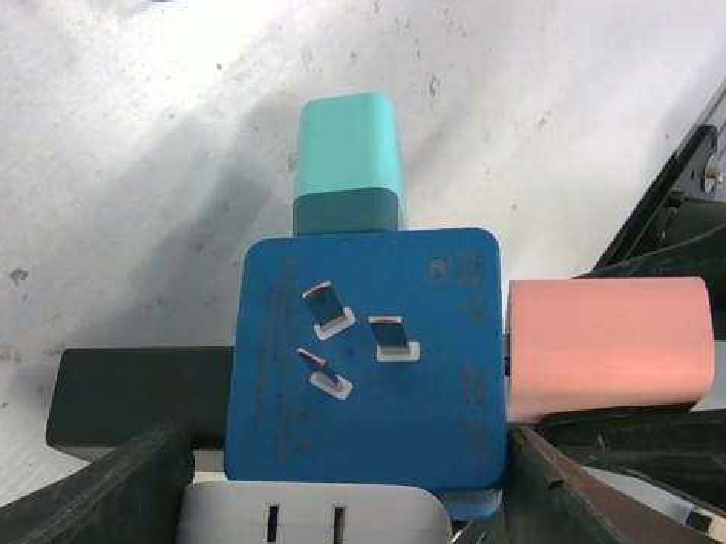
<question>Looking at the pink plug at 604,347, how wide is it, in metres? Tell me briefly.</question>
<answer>In reality, the pink plug at 604,347 is 0.03 m wide.</answer>
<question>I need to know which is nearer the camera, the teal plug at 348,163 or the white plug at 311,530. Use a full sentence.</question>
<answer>Looking at the teal plug at 348,163 and the white plug at 311,530, what sits nearer the lens is the white plug.</answer>
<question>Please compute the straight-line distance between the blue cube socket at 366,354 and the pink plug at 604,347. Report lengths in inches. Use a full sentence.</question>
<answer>The pink plug at 604,347 lies at a distance from the blue cube socket at 366,354 of about 2 in.</answer>
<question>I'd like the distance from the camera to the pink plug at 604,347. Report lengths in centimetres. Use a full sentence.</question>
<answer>The pink plug at 604,347 has a depth from the camera of 14 cm.</answer>
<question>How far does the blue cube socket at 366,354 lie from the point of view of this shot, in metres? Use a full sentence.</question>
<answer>Measured from the camera, the blue cube socket at 366,354 is 0.14 m away.</answer>
